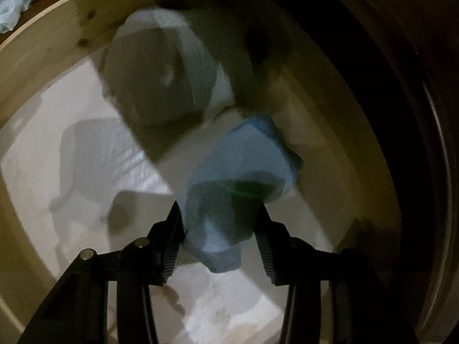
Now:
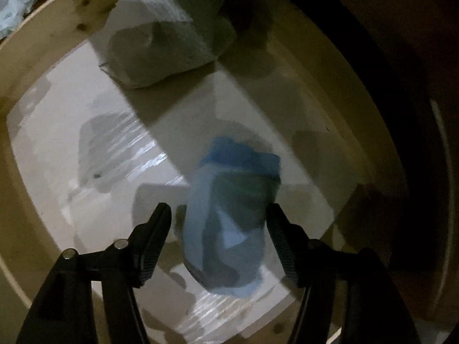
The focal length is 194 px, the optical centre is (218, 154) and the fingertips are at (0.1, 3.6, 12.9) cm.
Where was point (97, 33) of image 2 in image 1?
[101, 50]
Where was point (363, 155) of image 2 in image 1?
[361, 186]
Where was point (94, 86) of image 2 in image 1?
[93, 110]
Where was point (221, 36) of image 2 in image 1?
[238, 72]
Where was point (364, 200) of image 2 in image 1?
[361, 233]
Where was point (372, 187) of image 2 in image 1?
[369, 221]
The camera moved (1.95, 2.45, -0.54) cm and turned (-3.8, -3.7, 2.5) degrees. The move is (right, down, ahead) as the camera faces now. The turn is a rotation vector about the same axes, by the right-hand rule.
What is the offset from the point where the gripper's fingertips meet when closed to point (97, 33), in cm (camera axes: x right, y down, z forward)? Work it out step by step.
Same point in image 1: (101, 50)
Lens distortion: too large to triangulate
Depth ≈ 14.1 cm
Right of the camera ≈ -12.4 cm
Down from the camera ≈ -12.5 cm
Offset = (right, down, depth) − fingertips = (-12.4, -12.5, 14.1) − (0.1, 3.6, 12.9) = (-12.5, -16.1, 1.2) cm
Would closing now pinch that exact spot? no
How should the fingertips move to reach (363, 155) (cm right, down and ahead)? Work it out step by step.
Same point in image 1: (361, 186)
Lens distortion: too large to triangulate
Depth ≈ 18.1 cm
Right of the camera ≈ 17.2 cm
Down from the camera ≈ 0.1 cm
Offset = (right, down, depth) − fingertips = (17.2, 0.1, 18.1) − (0.1, 3.6, 12.9) = (17.1, -3.5, 5.2) cm
Would closing now pinch that exact spot? no
